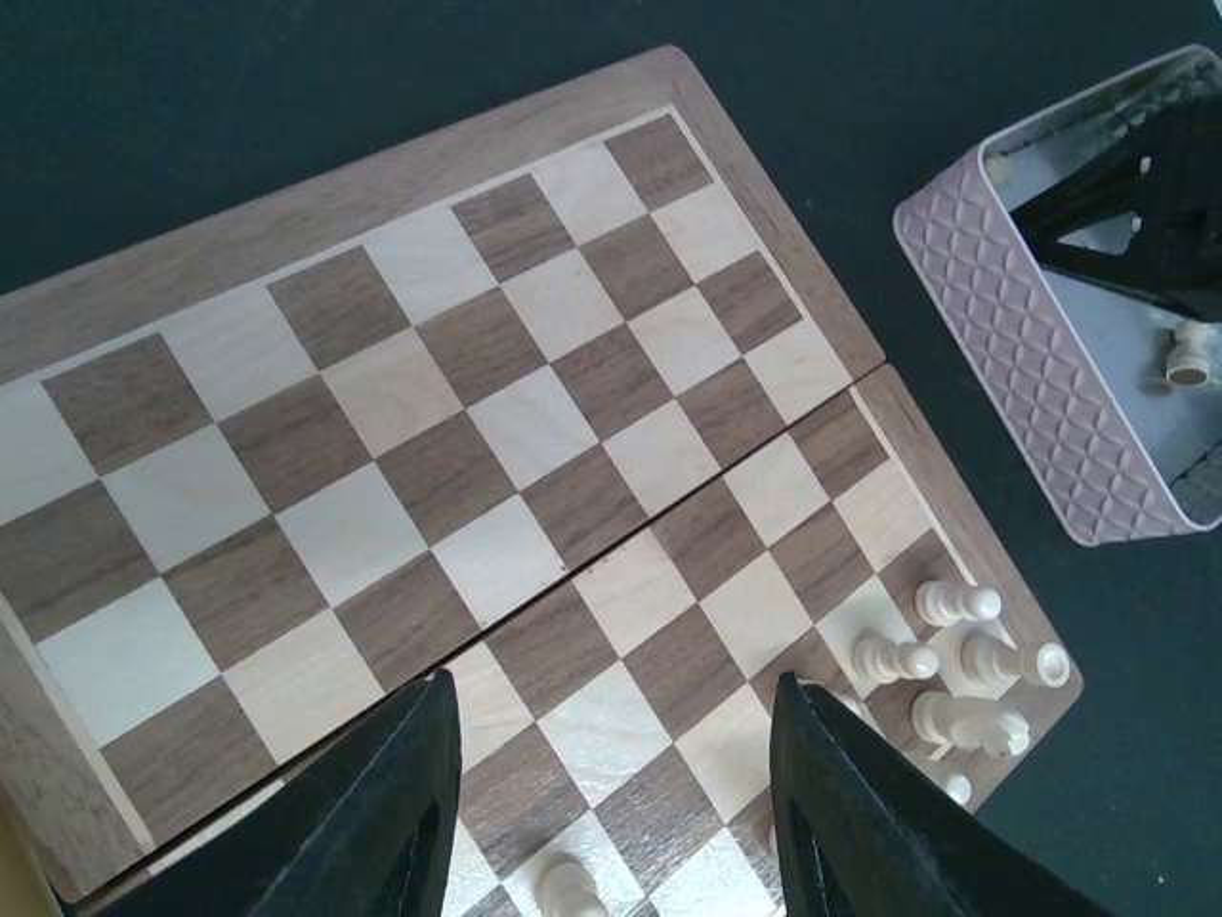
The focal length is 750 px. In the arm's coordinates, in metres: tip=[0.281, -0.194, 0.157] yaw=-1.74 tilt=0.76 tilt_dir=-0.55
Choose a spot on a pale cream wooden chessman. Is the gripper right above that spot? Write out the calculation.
Pale cream wooden chessman: pixel (969, 725)
Spot straight below the gripper: (477, 686)
Offset right in the image: about 0.146 m
Offset up in the image: about -0.013 m
Image right, in the arm's axes = (cos(yaw), sin(yaw)) = (cos(-1.74), sin(-1.74)) = (-0.168, -0.986)
Image up, in the arm's axes = (-sin(yaw), cos(yaw)) = (0.986, -0.168)
Move = offset right * image right + offset up * image up = 0.146 * (-0.168, -0.986) + (-0.013) * (0.986, -0.168) = (-0.037, -0.142) m
New position = tip + move = (0.281, -0.194) + (-0.037, -0.142) = (0.244, -0.336) m
Length of the move = sqrt((-0.037)^2 + (-0.142)^2) = 0.147 m
Lined up (within 0.02 m)? 0.147 >= 0.02, so no
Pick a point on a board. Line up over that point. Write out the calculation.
Board: pixel (337, 419)
Spot straight below the gripper: (477, 686)
Offset right in the image: about -0.044 m
Offset up in the image: about 0.073 m
Image right, in the arm's axes = (cos(yaw), sin(yaw)) = (cos(-1.74), sin(-1.74)) = (-0.168, -0.986)
Image up, in the arm's axes = (-sin(yaw), cos(yaw)) = (0.986, -0.168)
Move = offset right * image right + offset up * image up = -0.044 * (-0.168, -0.986) + 0.073 * (0.986, -0.168) = (0.079, 0.031) m
New position = tip + move = (0.281, -0.194) + (0.079, 0.031) = (0.360, -0.163) m
Length of the move = sqrt(0.079^2 + 0.031^2) = 0.085 m
Lined up before the move (within 0.02 m)? 0.085 >= 0.02, so no
